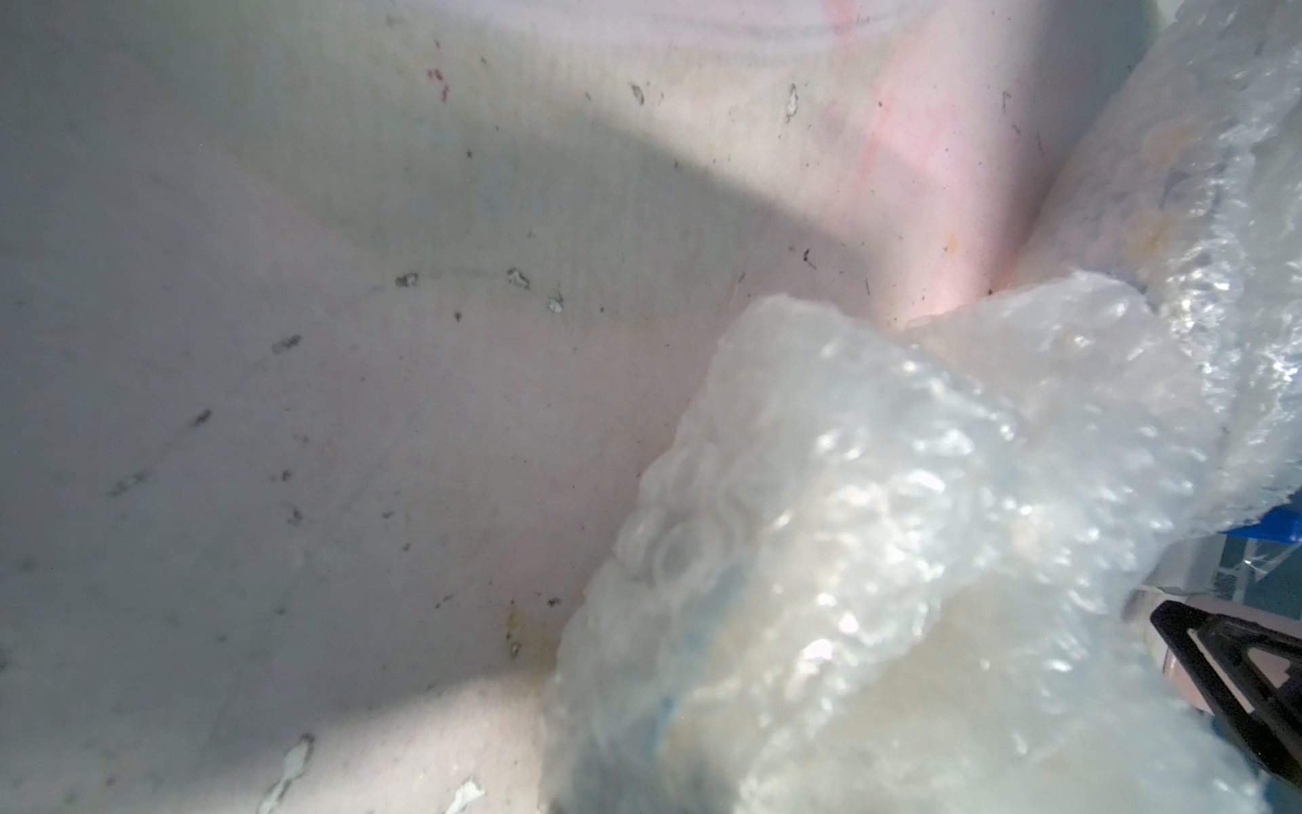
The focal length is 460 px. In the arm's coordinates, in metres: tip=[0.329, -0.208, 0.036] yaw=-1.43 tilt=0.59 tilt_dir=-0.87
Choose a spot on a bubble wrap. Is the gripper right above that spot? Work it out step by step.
Bubble wrap: pixel (1173, 205)
Going straight down, the gripper lands at: (592, 630)
Error right in the image ≈ 0.174 m
Error up in the image ≈ 0.106 m
Image right, in the arm's axes = (cos(yaw), sin(yaw)) = (cos(-1.43), sin(-1.43)) = (0.140, -0.990)
Image up, in the arm's axes = (-sin(yaw), cos(yaw)) = (0.990, 0.140)
Move = error right * image right + error up * image up = 0.174 * (0.140, -0.990) + 0.106 * (0.990, 0.140) = (0.129, -0.157) m
Goal = tip + move = (0.329, -0.208) + (0.129, -0.157) = (0.458, -0.365) m
Length of the move = sqrt(0.129^2 + (-0.157)^2) = 0.203 m
Lined up (within 0.02 m)? 0.203 >= 0.02, so no
